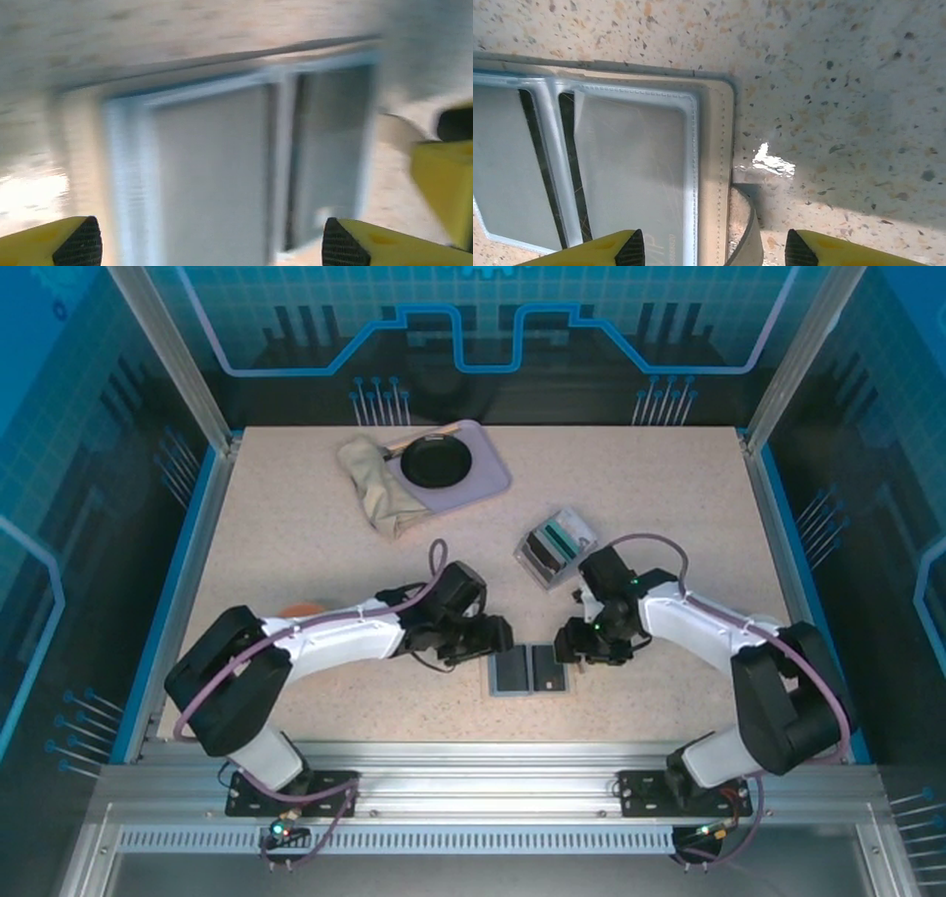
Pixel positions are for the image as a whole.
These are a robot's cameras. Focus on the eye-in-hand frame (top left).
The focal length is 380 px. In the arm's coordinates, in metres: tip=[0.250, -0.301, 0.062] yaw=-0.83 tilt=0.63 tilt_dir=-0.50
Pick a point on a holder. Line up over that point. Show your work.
Holder: pixel (225, 187)
Going straight down, the gripper lands at: (131, 161)
Error right in the image ≈ 0.039 m
Error up in the image ≈ -0.021 m
Image right, in the arm's axes = (cos(yaw), sin(yaw)) = (cos(-0.83), sin(-0.83)) = (0.675, -0.738)
Image up, in the arm's axes = (-sin(yaw), cos(yaw)) = (0.738, 0.675)
Move = error right * image right + error up * image up = 0.039 * (0.675, -0.738) + (-0.021) * (0.738, 0.675) = (0.011, -0.043) m
Goal = tip + move = (0.250, -0.301) + (0.011, -0.043) = (0.261, -0.344) m
Distance to move = sqrt(0.011^2 + (-0.043)^2) = 0.044 m
Lined up before moving (within 0.02 m)? 0.044 >= 0.02, so no
